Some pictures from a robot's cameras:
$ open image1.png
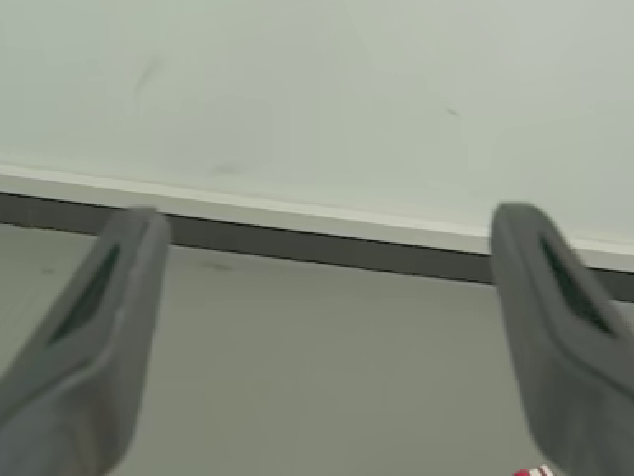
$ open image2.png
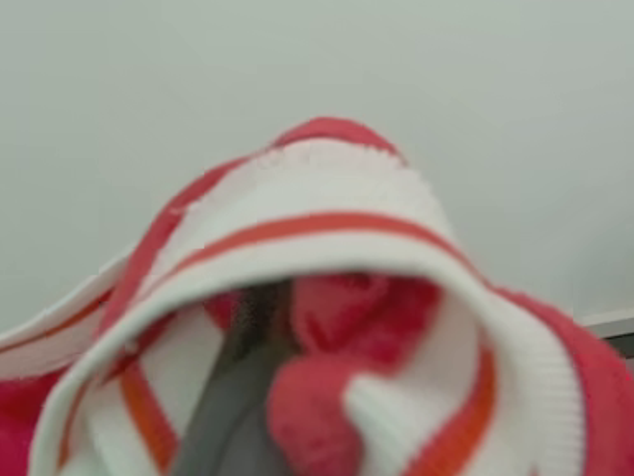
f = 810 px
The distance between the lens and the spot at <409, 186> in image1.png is 0.791 m.
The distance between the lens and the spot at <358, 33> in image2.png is 0.620 m.
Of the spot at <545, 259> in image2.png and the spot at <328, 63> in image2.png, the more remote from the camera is the spot at <545, 259> in image2.png.
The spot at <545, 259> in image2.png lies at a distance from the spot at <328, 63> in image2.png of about 0.329 m.
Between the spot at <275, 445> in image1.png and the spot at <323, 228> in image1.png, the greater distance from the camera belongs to the spot at <323, 228> in image1.png.
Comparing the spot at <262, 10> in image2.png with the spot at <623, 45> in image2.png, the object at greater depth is the spot at <623, 45> in image2.png.
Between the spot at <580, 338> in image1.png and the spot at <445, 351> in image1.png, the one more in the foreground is the spot at <580, 338> in image1.png.
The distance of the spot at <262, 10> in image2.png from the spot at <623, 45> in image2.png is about 0.320 m.
